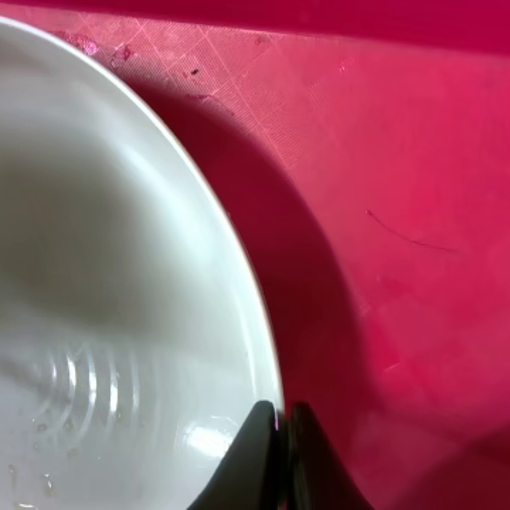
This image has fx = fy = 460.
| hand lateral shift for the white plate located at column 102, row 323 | Left 0.049 m. |
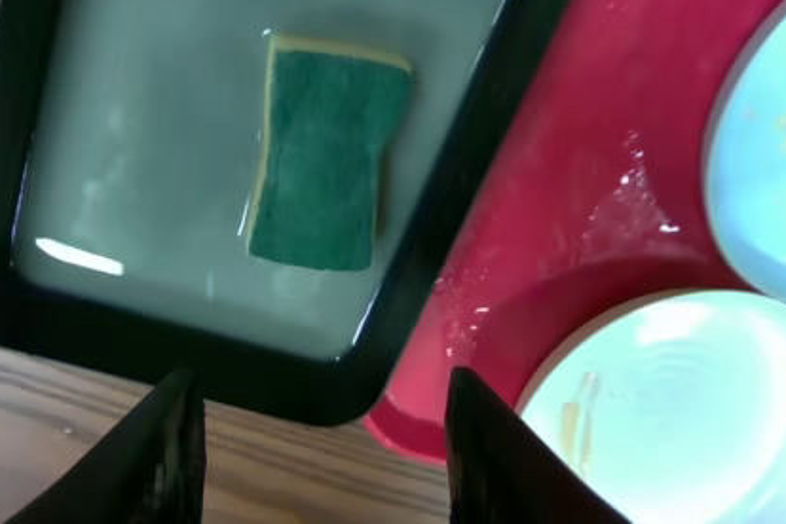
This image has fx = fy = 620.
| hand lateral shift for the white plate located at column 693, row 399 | Right 0.194 m. |
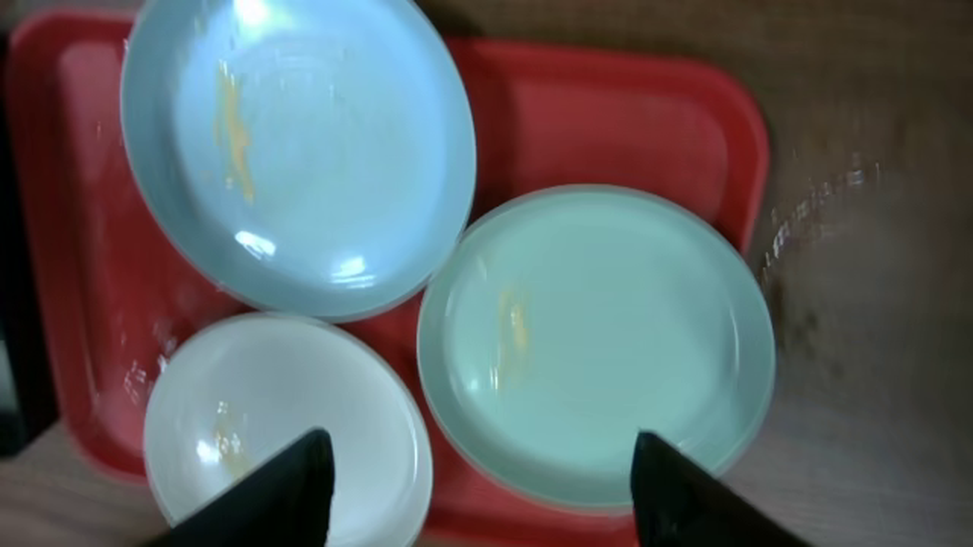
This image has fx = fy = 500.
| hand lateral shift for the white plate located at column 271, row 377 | Left 0.134 m. |
